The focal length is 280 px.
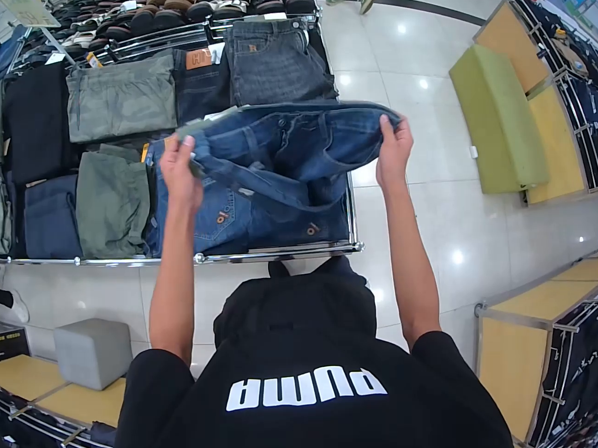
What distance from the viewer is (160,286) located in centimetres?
39.4

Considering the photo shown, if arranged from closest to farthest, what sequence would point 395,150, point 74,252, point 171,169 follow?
point 171,169, point 395,150, point 74,252

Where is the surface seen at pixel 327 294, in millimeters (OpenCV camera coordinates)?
(60, 143, 562)

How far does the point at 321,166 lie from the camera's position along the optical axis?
1.649 ft

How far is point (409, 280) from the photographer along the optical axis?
1.400 feet

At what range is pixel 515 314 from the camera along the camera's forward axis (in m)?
1.127

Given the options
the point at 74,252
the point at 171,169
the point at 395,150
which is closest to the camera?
the point at 171,169

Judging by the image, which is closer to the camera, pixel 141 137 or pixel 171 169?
pixel 171 169

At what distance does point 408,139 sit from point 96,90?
830mm

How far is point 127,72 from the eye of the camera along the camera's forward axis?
60.4 centimetres

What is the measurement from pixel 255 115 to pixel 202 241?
0.373m

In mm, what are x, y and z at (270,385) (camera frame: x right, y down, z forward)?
(-30, 191, 294)

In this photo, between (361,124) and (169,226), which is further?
(361,124)

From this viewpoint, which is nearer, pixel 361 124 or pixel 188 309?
pixel 188 309

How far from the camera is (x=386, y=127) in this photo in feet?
1.472

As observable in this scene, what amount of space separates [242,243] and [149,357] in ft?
1.267

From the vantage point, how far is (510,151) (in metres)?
1.302

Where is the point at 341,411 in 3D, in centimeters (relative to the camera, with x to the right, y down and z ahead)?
(4.8, 19.4, 24.4)

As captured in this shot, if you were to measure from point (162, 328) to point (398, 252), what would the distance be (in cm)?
40.0

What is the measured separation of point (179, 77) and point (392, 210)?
2.280 ft

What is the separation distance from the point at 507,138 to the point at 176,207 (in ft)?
5.836

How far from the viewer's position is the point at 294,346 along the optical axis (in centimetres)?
37.9

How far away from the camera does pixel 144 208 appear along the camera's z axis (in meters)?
0.668
